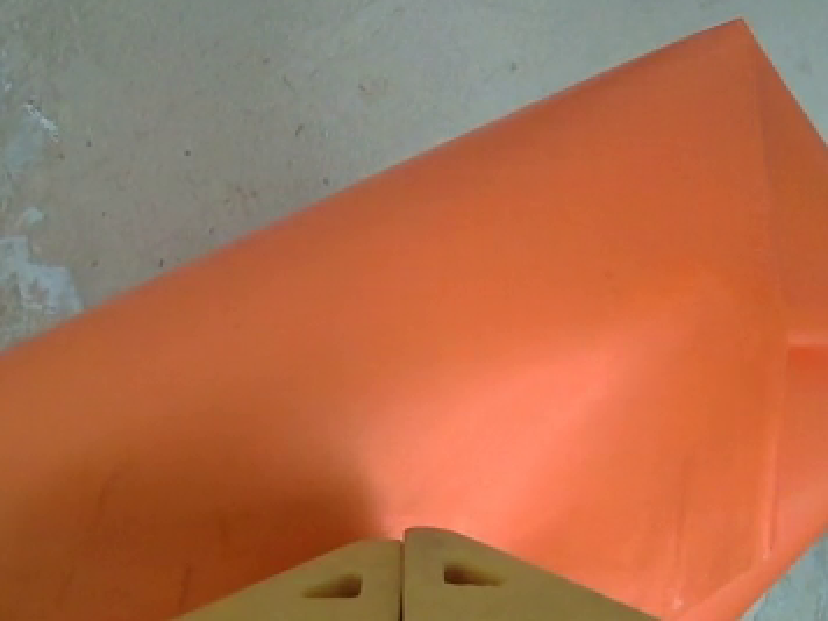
Determine if the end effector, advanced 0.03 m along its pointing direction, would still be short of the paper at (x=426, y=322). Answer yes or no. No.
am I lined up on the paper at (x=426, y=322) to within 0.008 m
Answer yes or no. No.
